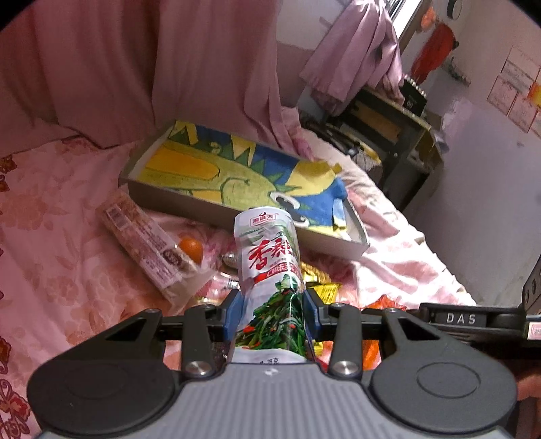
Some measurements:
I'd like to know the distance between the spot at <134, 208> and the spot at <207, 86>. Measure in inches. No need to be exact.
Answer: 16 inches
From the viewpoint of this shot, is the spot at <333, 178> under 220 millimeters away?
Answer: no
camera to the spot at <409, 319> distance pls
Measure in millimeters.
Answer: 82 millimeters
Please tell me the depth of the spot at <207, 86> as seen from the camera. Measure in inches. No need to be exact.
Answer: 19 inches
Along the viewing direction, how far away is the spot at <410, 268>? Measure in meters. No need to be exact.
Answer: 0.44 meters
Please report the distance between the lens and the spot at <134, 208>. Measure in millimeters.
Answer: 223 millimeters
